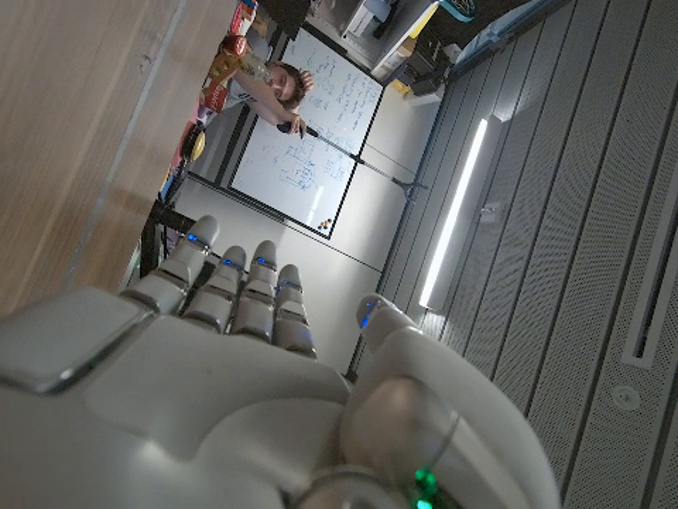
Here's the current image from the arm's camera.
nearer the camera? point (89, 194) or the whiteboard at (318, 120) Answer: The nearer one is point (89, 194).
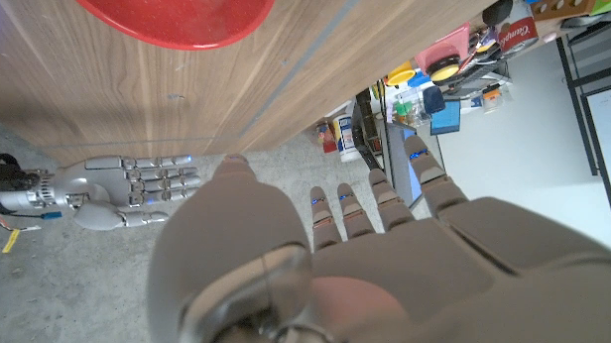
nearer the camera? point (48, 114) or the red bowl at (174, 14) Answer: The nearer one is the red bowl at (174, 14).
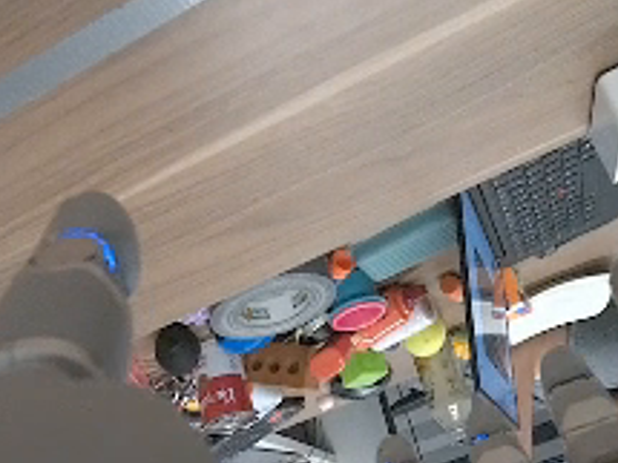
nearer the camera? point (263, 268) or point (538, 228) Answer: The nearer one is point (263, 268).
